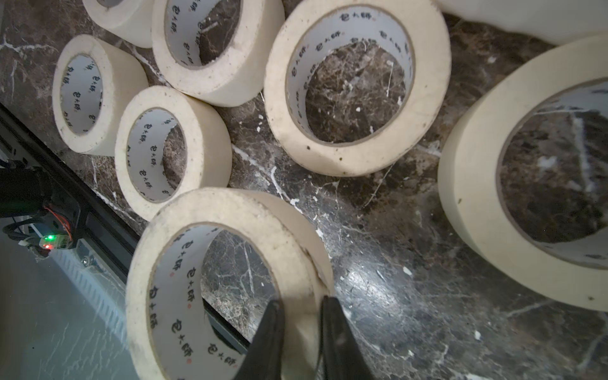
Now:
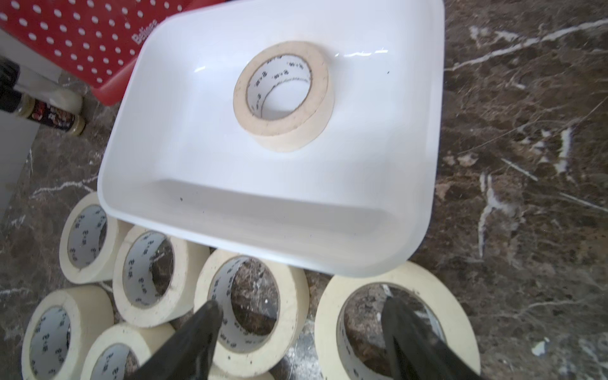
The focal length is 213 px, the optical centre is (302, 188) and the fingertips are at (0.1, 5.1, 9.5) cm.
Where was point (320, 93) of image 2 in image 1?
out of view
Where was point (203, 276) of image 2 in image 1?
[286, 32]
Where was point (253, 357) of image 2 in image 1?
[345, 153]
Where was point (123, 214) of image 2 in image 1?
out of view
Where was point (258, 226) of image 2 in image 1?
out of view
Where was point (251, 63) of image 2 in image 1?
out of view
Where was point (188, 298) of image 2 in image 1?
[255, 70]
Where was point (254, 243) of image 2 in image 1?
out of view
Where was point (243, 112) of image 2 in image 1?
out of view
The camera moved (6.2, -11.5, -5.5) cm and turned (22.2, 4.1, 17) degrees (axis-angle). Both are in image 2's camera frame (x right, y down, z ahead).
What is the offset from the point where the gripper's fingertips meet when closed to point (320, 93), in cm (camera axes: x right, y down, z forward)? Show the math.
Match in image 1: out of view, so can't triangulate
Depth by eye ~ 21.9 cm
Right of the camera ~ 1.8 cm
Down from the camera ~ -9.1 cm
From the fingertips = (right, down, depth) - fingertips = (1.8, -9.1, 21.9) - (0.1, 5.1, 9.5) = (1.7, -14.2, 12.4) cm
Between the fingers? no
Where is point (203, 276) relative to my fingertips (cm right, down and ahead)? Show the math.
Match in image 1: (286, 32)
Lens distortion: small, but non-square pixels can throw off triangulation
Depth by eye ~ 22.3 cm
Right of the camera ~ -10.5 cm
Down from the camera ~ 8.6 cm
From the fingertips = (right, down, depth) - fingertips = (-10.5, 8.6, 22.3) - (0.1, 5.1, 9.5) = (-10.6, 3.5, 12.8) cm
Between the fingers? no
